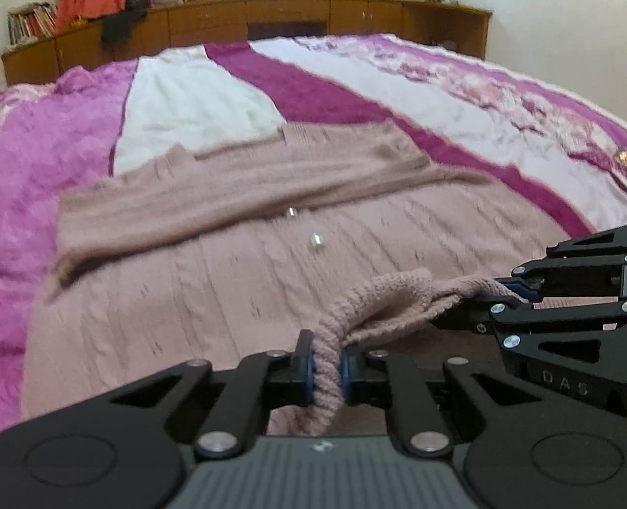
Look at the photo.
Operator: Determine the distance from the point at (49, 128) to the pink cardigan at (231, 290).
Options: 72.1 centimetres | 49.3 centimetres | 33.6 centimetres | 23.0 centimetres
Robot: 72.1 centimetres
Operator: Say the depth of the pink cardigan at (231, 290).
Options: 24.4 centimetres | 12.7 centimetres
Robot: 24.4 centimetres
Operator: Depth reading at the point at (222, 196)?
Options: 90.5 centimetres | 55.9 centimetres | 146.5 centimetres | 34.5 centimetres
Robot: 34.5 centimetres
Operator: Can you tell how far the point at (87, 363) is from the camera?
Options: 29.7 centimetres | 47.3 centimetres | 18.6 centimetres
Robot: 18.6 centimetres
